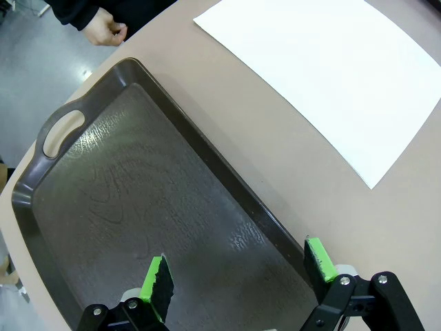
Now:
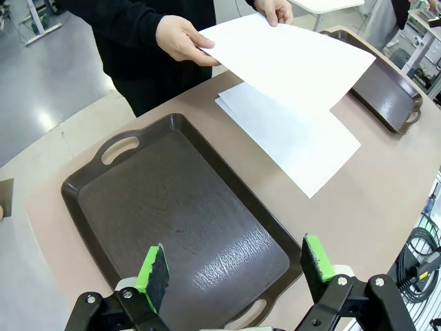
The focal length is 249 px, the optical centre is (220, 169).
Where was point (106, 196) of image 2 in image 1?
[55, 203]
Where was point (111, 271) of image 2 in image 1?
[71, 301]
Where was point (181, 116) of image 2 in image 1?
[131, 63]
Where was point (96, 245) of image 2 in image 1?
[53, 268]
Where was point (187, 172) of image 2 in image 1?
[148, 157]
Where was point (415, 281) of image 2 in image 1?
out of view
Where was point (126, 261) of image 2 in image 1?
[86, 291]
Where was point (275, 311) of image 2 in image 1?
out of view
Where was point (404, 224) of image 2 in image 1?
out of view
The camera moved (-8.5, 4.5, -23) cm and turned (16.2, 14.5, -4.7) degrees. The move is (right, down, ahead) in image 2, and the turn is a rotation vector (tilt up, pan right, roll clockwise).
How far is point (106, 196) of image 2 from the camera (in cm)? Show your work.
Match in image 1: (55, 203)
Lens distortion: too large to triangulate
Depth ~ 43.2 cm
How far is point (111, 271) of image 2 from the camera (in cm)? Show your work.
Match in image 1: (71, 301)
Lens distortion: too large to triangulate
Depth ~ 37.3 cm
